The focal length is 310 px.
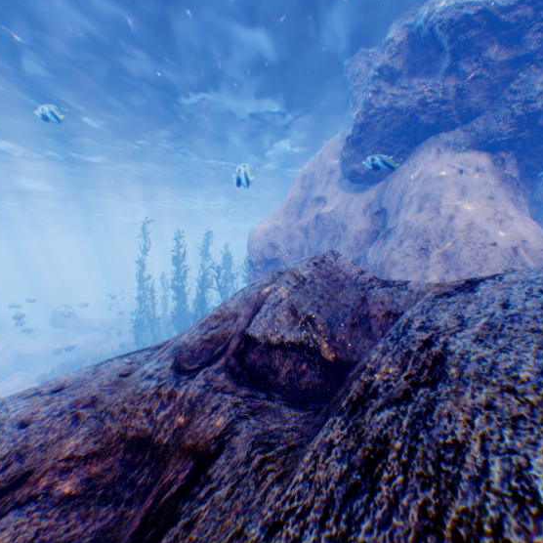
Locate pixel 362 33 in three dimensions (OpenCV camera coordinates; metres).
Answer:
(2.86, -7.44, 9.28)

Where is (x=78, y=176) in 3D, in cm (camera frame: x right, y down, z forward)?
(-1350, -675, 2216)

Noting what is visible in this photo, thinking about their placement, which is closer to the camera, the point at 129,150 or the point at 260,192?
the point at 129,150

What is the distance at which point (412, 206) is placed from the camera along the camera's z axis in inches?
284

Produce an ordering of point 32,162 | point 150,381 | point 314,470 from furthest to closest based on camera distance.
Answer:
1. point 32,162
2. point 150,381
3. point 314,470

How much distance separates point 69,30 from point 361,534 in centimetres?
1285

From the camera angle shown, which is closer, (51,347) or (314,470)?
(314,470)

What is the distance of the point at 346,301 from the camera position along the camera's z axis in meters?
3.22

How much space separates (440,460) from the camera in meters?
0.99

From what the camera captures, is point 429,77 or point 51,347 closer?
point 429,77

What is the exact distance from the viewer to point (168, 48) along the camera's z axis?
981cm

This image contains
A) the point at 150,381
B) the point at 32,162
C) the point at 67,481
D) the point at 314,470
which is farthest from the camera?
the point at 32,162

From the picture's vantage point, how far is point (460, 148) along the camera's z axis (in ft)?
24.9

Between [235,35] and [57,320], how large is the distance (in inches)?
997

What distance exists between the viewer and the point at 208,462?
1746 mm

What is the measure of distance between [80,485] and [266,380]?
4.55 ft

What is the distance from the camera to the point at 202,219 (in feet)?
134

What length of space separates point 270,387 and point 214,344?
2.40 ft

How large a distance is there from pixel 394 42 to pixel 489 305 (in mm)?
8935

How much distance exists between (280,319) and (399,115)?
25.0 ft

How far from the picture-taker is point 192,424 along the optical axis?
7.10 feet

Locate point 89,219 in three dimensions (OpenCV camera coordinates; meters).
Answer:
(-21.78, -6.38, 38.10)

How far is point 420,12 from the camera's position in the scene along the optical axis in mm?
7195
